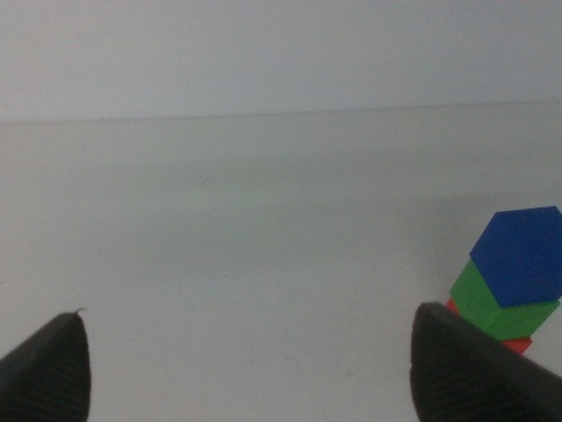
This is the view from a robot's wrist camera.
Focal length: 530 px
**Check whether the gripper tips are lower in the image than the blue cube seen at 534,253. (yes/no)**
yes

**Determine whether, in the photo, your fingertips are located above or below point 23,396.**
above

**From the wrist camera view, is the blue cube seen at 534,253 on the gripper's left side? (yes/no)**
no

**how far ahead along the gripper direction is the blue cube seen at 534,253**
22.5 centimetres

